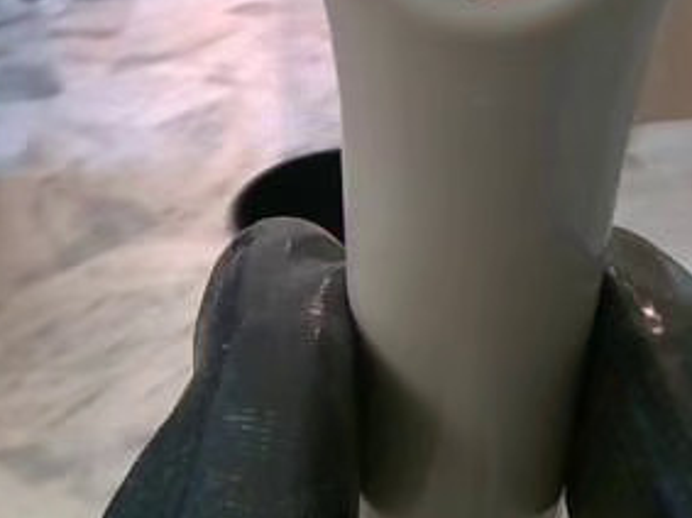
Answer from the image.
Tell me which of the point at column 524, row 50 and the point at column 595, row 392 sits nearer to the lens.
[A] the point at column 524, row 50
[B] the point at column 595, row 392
A
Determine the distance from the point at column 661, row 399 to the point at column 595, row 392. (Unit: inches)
0.4 in
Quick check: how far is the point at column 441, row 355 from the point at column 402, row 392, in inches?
0.2 in
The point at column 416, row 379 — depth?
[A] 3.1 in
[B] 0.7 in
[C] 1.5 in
A
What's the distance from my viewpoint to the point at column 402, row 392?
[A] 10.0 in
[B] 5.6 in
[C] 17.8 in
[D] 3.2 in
D
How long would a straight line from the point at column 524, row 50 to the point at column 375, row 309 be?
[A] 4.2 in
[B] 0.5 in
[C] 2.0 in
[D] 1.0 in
D
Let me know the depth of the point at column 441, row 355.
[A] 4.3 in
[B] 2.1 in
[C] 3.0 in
C
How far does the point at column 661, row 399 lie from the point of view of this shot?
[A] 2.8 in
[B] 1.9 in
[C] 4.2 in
A
